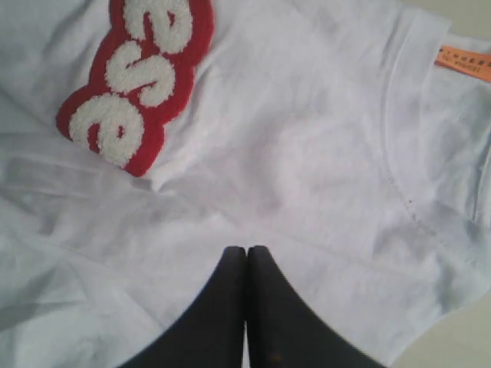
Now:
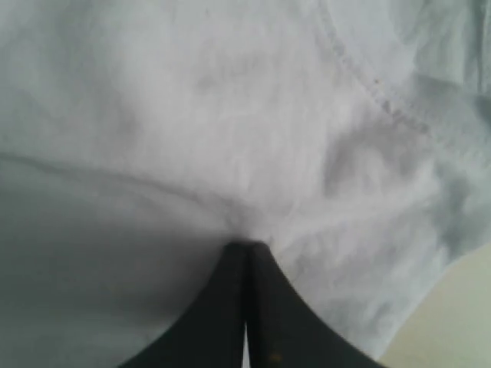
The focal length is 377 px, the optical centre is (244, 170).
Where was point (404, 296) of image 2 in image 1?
[359, 295]
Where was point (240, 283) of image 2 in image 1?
on the gripper
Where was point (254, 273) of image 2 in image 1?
on the gripper
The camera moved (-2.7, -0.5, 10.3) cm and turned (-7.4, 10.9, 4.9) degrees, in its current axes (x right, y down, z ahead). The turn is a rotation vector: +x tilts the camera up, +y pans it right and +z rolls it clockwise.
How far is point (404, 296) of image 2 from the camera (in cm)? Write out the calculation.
Match in image 1: (359, 295)
Lens distortion: small
Without the rotation = (359, 295) rotated by (7.4, -10.9, -4.9) degrees = (289, 233)
Shift in x = 289 - 404 = -115 px
Pixels from centre = 289 - 244 = 45 px
Depth = (focal length × move right - pixels from centre × move ahead) / shift = (377 × (-2.7) - 45 × 10.3) / (-115) = (-1017.9 - 463.5) / (-115) = -1481.4 / (-115) = 12.9 cm
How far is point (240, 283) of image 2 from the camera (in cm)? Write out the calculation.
Match in image 1: it moves with the camera, so can't triangulate
Depth by eye ≈ 9.2 cm
